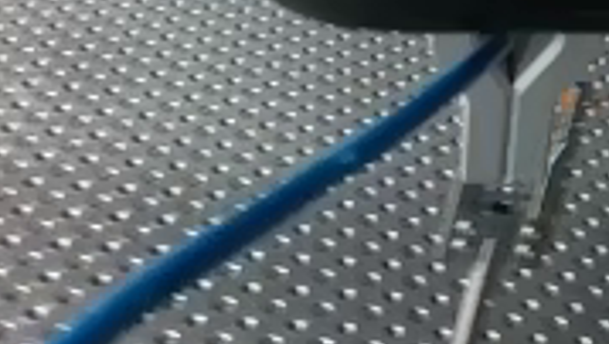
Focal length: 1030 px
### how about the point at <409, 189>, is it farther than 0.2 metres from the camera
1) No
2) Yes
2)

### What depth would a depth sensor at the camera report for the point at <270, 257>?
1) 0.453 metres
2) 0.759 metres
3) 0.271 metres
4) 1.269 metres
1)

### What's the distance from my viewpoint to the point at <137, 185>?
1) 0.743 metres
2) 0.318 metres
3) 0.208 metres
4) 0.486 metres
4)

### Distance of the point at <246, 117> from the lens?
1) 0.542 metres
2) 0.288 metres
1)

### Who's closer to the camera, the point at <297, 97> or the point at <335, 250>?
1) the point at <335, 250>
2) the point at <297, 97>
1)

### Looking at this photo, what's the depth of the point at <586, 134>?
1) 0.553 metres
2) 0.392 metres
1)

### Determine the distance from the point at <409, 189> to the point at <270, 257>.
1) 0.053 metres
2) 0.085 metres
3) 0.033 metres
2)

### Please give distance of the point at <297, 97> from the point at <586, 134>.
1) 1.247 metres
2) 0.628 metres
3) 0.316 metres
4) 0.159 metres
4)

